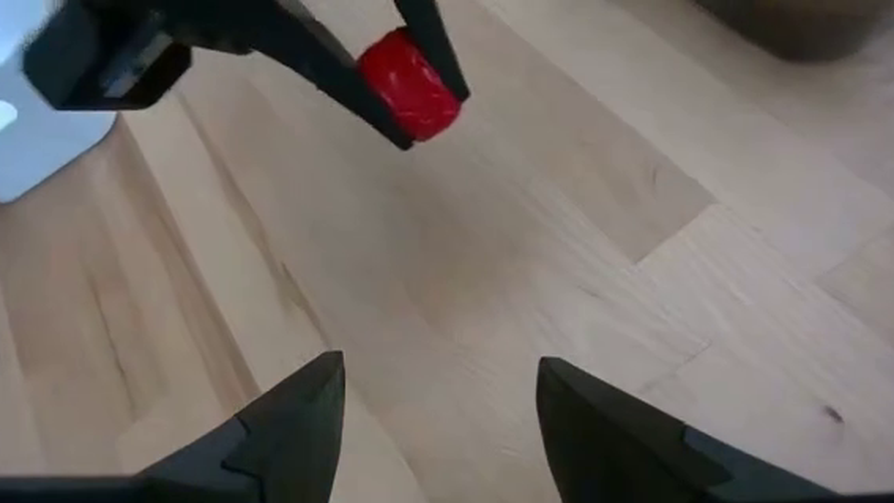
Input: Robot, how far are your fingertips from the dark bin @ column 811, row 30, in millimetres? Just the number.
Output: 261
